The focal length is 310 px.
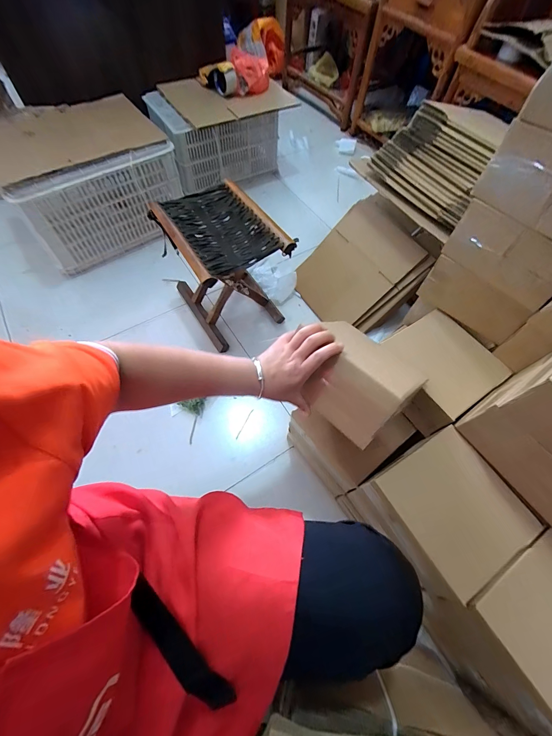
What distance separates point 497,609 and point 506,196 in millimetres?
687

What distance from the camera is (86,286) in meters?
1.116

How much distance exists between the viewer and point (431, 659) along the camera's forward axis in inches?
24.39

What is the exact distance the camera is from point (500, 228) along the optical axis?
0.512 metres

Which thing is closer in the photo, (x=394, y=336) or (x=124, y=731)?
(x=124, y=731)

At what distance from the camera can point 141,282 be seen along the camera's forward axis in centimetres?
113.5

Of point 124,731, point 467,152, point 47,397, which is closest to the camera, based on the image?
point 47,397

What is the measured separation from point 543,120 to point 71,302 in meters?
1.347

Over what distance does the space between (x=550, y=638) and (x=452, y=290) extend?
2.004ft

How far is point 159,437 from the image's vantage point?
83.5cm

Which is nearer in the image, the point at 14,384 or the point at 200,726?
the point at 14,384

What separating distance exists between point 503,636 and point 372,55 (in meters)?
2.034

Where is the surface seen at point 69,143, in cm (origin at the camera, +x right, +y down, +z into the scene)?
(-64.4, -70.2, 95.3)

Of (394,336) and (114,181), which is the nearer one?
(394,336)

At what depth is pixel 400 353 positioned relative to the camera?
0.599m

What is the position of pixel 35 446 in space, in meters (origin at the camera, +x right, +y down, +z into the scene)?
(-0.156, 0.051, 0.198)

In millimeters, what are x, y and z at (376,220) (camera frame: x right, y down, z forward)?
(310, -458, 945)

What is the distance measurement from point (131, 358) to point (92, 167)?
88.3cm

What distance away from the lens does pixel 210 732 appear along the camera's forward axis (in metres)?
0.371

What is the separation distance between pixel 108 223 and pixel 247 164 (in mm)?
669

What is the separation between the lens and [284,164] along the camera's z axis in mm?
1406

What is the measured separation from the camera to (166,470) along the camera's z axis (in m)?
0.799

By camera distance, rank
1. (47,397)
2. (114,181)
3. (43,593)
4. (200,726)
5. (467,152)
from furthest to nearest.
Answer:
(114,181), (467,152), (200,726), (47,397), (43,593)
